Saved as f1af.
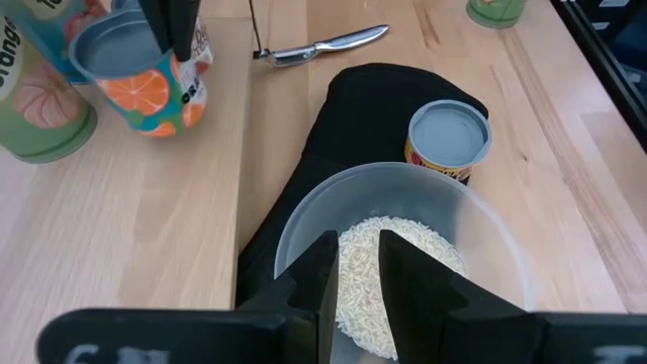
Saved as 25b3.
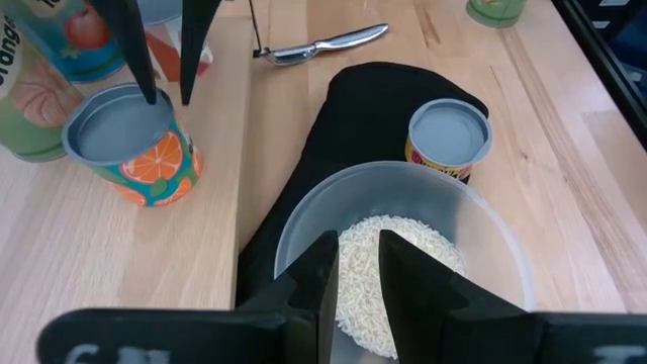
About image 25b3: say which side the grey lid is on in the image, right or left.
right
